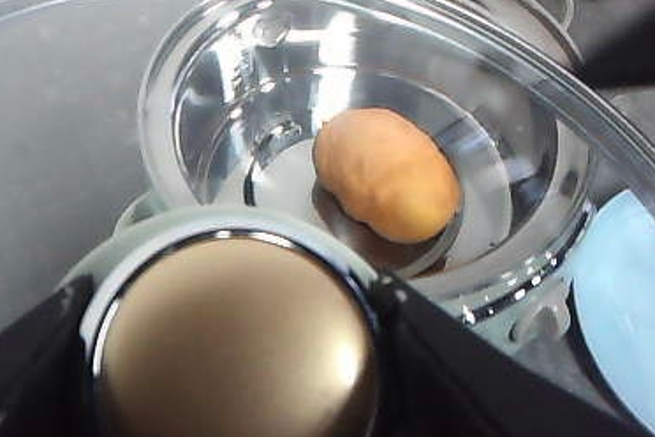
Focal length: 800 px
**Question:** The light-blue plate seen at 648,325 lands on which side, right or left, if the image is flipped side-to-side?
**Answer:** Left.

**Question:** If this photo were flipped top-to-bottom, on which side of centre would the light-blue plate seen at 648,325 be: left or right?
**Answer:** Right.

